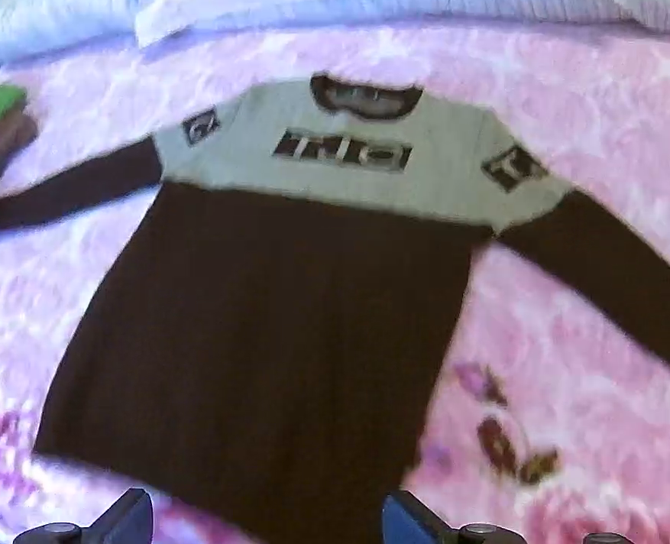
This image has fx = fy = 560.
Who is nearer to the camera, the spot at pixel column 236, row 9 or the spot at pixel column 56, row 336?
Answer:
the spot at pixel column 56, row 336
Please identify which of the spot at pixel column 413, row 53 and the spot at pixel column 285, row 412 is nearest the camera.
Answer:
the spot at pixel column 285, row 412
Quick one: depth of the spot at pixel column 473, row 315?
Answer:
about 0.508 meters
For this image, is the spot at pixel column 182, row 362 less than 0.3 meters away from the camera?
Answer:
no
what is distance between the spot at pixel column 56, row 336 and the spot at pixel column 182, row 362
Answer:
about 0.168 meters
Report the depth value at the spot at pixel column 535, row 263.
Answer:
about 0.532 meters
